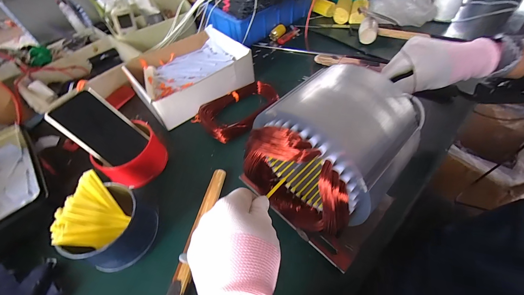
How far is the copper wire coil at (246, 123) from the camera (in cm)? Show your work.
Edges: (205, 130), (275, 90)
Physical size ≈ 17.3 cm
Apparent size = √((275 - 205)² + (130 - 90)²) = 81 px
Focal length ≈ 230 px
Distance = focal length · physical size / apparent size = 230 · 17.3 / 81 = 49.1 cm
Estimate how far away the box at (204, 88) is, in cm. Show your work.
Edges: (141, 101), (241, 44)
Physical size ≈ 26.6 cm
Apparent size = √((241 - 141)² + (101 - 44)²) = 115 px
Distance = focal length · physical size / apparent size = 230 · 26.6 / 115 = 53.2 cm
